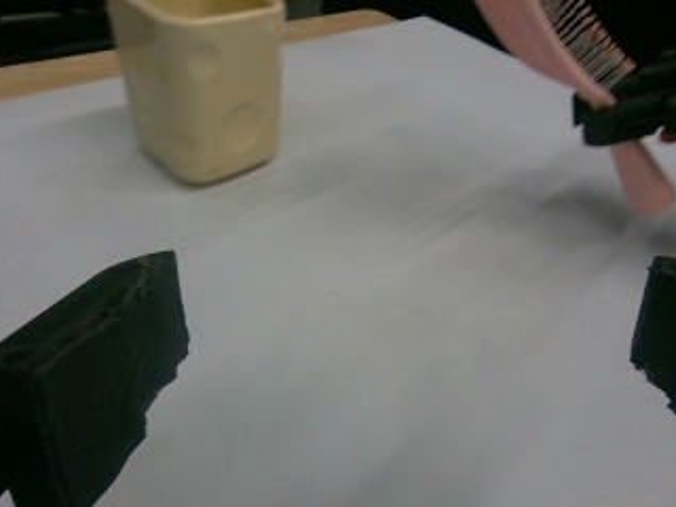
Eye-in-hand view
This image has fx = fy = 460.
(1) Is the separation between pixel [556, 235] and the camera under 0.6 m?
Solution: Yes
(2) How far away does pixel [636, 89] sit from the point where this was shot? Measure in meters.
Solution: Pixel [636, 89] sits about 0.270 m away.
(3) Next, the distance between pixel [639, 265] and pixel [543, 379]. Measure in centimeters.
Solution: It's about 14.7 cm.
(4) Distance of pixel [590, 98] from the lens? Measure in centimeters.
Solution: Its depth is about 26.1 cm.
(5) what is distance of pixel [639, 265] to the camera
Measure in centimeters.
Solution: 32.2 cm from the camera.
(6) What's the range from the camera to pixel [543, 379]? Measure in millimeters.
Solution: It's about 242 mm away.
